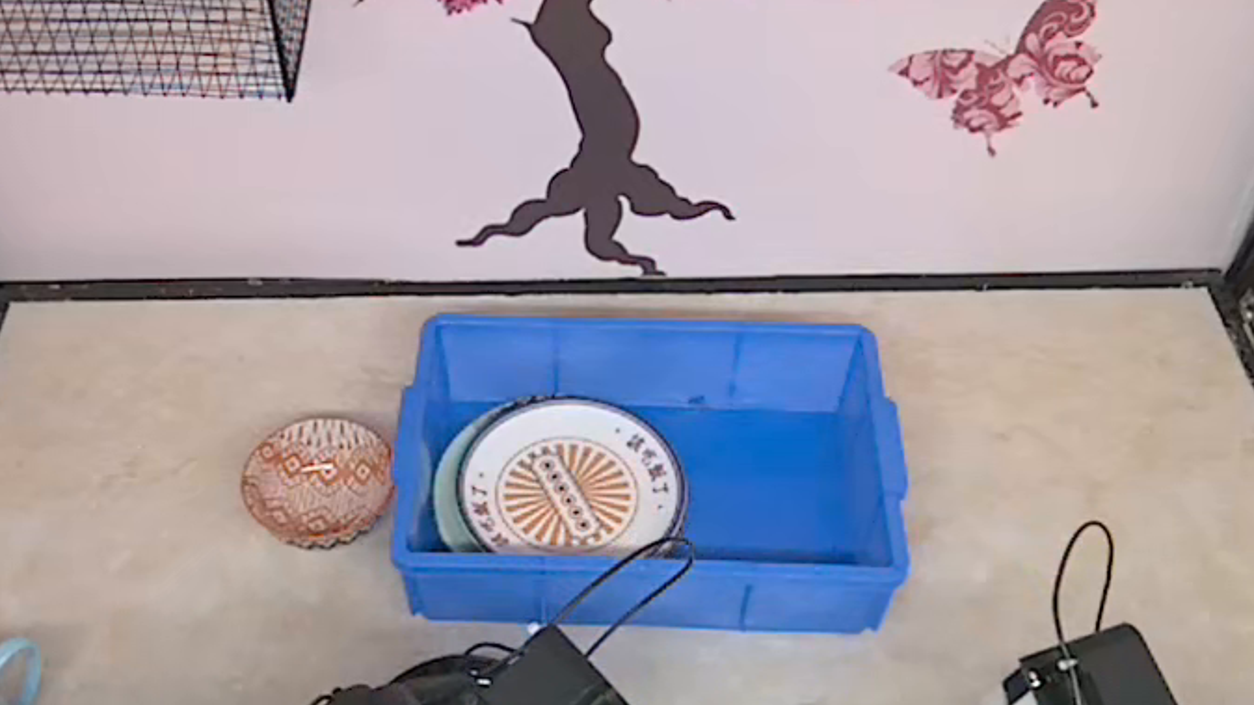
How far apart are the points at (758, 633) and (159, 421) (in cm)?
52.6
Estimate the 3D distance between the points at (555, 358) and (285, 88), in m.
0.327
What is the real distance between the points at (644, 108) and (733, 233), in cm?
15.8
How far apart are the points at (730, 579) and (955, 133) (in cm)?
47.6
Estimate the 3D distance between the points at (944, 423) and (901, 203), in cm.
22.3
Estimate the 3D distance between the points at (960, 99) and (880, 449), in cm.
34.7
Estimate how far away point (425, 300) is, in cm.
123.7
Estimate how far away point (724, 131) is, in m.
1.170
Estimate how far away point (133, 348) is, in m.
1.203
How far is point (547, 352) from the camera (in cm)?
109.6
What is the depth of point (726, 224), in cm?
123.8
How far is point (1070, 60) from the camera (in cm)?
112.5
